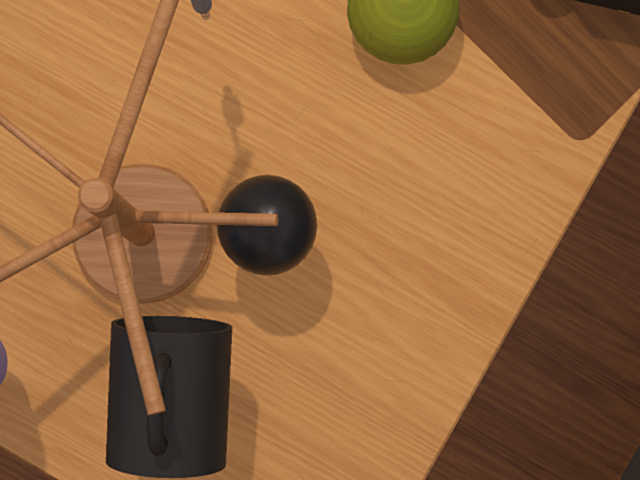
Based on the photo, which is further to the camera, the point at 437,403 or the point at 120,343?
the point at 437,403

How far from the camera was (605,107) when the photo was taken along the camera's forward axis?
106.2 cm

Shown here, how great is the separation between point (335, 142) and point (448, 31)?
0.384 feet

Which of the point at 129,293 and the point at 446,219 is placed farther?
the point at 446,219

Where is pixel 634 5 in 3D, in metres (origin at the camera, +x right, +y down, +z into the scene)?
(0.225, -0.168, 1.046)

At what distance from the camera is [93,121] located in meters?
1.063

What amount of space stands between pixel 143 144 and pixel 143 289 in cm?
10.7

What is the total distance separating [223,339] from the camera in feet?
2.987

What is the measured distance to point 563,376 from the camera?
1.873 m

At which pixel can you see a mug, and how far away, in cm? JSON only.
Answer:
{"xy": [184, 395], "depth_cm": 89.5}

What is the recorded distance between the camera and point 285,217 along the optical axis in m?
0.938

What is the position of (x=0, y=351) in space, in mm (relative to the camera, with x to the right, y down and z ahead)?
(-205, 72, 939)

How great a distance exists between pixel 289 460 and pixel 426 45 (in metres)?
0.308

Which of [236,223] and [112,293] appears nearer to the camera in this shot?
[236,223]

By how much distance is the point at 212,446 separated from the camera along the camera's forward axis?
911 millimetres

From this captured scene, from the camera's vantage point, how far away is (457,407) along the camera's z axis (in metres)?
1.043

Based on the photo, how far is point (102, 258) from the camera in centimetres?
104.0

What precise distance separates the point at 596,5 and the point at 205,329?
0.376 m
